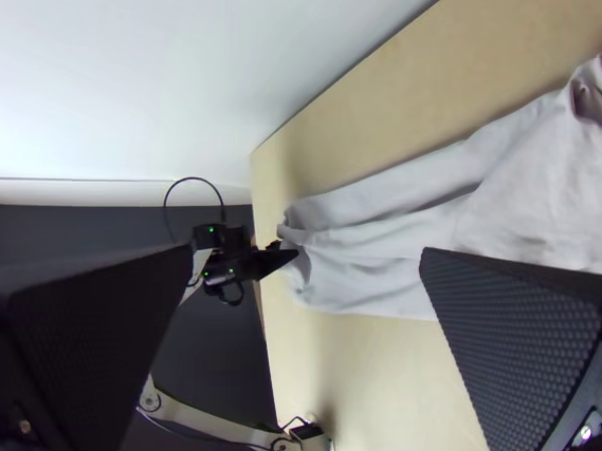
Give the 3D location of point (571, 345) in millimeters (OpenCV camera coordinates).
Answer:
(44, 22, 45)

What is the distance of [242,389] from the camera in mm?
1800

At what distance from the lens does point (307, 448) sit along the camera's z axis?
639mm

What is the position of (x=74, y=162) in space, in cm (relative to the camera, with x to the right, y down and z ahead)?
(-61.4, -14.7, 83.7)

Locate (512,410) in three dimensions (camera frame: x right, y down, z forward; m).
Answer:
(0.044, 0.042, 0.061)

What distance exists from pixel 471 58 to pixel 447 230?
184 millimetres

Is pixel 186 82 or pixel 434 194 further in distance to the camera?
pixel 186 82

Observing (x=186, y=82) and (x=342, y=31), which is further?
(x=186, y=82)

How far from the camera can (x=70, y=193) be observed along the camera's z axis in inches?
47.63

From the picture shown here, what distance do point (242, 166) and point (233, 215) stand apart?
0.867 meters

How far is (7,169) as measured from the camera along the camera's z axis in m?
0.814

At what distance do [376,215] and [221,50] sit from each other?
307 mm

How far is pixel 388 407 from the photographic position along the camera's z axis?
47.8 centimetres

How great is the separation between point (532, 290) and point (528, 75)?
290 mm

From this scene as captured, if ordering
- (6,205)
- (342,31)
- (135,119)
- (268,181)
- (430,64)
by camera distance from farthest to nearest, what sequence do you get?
(6,205) → (268,181) → (135,119) → (342,31) → (430,64)

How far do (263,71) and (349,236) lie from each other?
28.1 cm

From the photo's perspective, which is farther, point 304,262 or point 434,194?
point 304,262

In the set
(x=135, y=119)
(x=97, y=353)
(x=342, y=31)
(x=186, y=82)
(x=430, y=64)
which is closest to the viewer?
(x=97, y=353)

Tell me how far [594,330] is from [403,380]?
46.2 cm

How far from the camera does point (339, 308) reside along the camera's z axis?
0.582 m

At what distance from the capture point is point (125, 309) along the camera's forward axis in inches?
2.87

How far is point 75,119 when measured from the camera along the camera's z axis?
0.583 metres

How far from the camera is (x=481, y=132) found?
0.308m
